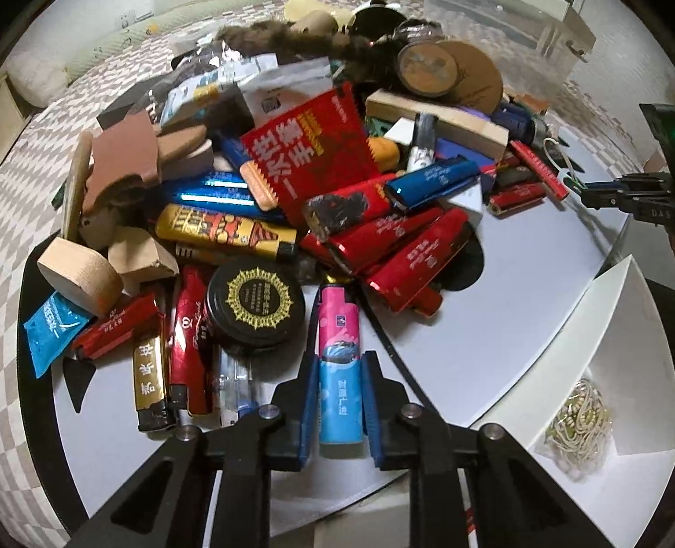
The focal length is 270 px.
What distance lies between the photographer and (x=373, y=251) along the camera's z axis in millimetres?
127

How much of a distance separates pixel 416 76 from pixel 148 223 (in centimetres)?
22.6

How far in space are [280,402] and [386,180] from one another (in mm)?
128

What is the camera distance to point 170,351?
11.6cm

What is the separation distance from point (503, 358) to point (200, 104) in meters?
0.248

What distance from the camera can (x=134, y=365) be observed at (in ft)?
0.344

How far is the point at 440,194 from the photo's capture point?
14.7 cm

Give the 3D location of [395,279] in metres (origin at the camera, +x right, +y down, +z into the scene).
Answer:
(0.026, 0.002, 0.121)

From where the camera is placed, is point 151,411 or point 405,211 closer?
point 151,411

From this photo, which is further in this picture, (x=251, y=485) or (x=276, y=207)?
(x=276, y=207)

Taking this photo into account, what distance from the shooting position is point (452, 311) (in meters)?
0.142

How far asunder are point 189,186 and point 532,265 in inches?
9.31

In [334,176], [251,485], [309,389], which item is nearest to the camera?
[251,485]

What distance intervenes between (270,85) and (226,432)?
16.9 centimetres

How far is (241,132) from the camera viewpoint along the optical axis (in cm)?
16.4

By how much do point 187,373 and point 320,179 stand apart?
0.114m

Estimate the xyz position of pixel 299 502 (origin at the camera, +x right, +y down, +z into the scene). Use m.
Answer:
(-0.018, 0.110, 0.095)

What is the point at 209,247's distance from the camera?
125 millimetres

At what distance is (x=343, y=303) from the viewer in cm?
12.6

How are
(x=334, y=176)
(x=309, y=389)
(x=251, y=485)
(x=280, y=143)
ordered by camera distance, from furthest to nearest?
(x=334, y=176) → (x=280, y=143) → (x=309, y=389) → (x=251, y=485)

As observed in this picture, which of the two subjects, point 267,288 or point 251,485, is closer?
point 251,485

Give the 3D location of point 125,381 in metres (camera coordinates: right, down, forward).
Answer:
(-0.117, 0.057, 0.105)

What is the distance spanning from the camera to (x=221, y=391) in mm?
107
